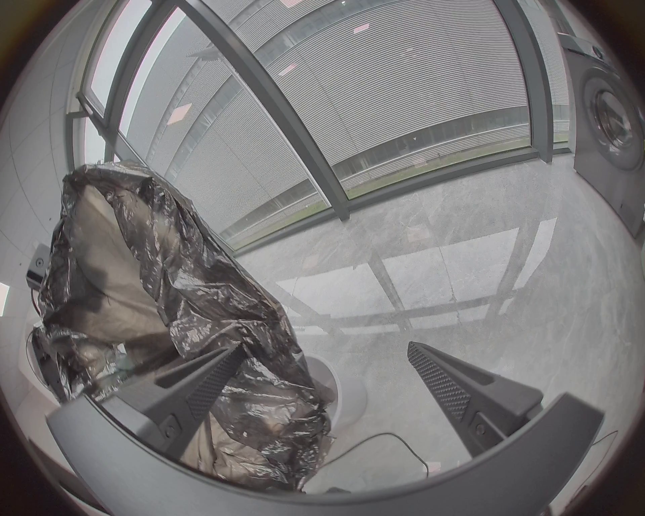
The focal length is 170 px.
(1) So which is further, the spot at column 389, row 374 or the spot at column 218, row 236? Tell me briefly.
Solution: The spot at column 218, row 236 is the more distant one.
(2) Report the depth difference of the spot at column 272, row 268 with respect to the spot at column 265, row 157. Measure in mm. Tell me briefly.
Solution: The spot at column 272, row 268 is farther by 262 mm.
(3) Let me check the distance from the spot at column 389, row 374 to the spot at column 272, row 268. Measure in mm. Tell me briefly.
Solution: Just about 1044 mm.
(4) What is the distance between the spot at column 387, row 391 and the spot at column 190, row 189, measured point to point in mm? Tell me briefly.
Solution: About 1982 mm, straight-line.
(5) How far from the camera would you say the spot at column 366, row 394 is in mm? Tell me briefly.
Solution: It's about 481 mm away.
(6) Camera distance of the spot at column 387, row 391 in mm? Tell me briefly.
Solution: The depth is 457 mm.
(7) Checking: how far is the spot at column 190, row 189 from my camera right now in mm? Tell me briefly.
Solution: That's 1315 mm.
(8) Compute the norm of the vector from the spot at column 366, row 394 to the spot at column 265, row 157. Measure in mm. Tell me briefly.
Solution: The distance is about 1363 mm.
